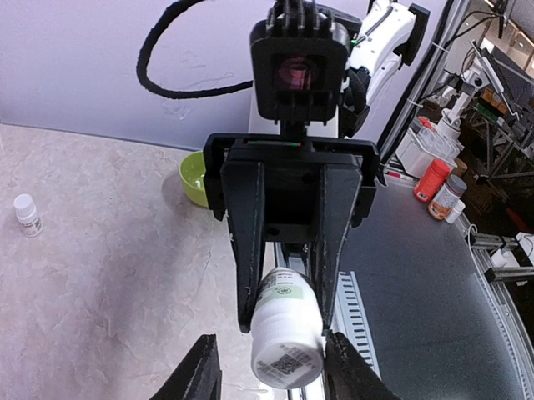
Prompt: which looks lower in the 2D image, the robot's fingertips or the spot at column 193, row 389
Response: The spot at column 193, row 389 is lower in the 2D image.

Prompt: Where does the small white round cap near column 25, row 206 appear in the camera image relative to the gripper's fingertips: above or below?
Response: In the camera image, the small white round cap near column 25, row 206 is above the gripper's fingertips.

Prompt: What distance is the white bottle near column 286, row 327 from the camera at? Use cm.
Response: The camera sees the white bottle near column 286, row 327 at a depth of 9 centimetres.

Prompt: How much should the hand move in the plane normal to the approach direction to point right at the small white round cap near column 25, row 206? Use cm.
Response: To line the gripper up with the small white round cap near column 25, row 206 in its own frame, it should move 32 centimetres to the left and 5 centimetres down.

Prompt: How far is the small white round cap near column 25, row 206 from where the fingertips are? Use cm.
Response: Right now, the small white round cap near column 25, row 206 is 38 centimetres from the gripper tips.

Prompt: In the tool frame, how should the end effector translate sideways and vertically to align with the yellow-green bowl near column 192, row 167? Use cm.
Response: To line the gripper up with the yellow-green bowl near column 192, row 167 in its own frame, it should move 13 centimetres to the left and 8 centimetres down.

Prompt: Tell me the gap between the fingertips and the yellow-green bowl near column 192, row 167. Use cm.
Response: The distance from the fingertips to the yellow-green bowl is 43 centimetres.

